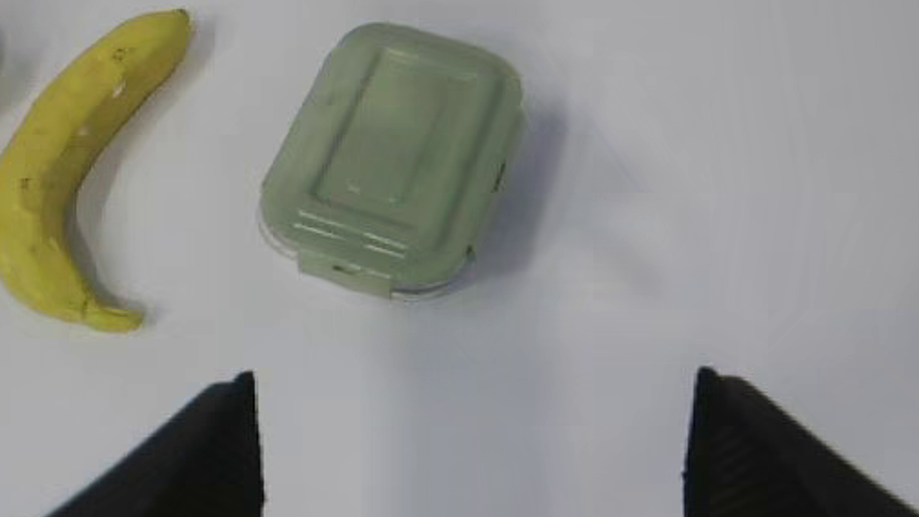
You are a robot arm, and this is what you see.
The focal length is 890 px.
Q: lateral delta fingertips to the yellow banana at (70, 124)
Answer in a sentence.
A: Measured left/right from the fingertips, the yellow banana at (70, 124) sits 0.195 metres left.
Q: How far ahead of your fingertips is the yellow banana at (70, 124), counting only the way the gripper faces? Answer in a sentence.
A: The axial distance from the jaws to the yellow banana at (70, 124) is 0.341 metres.
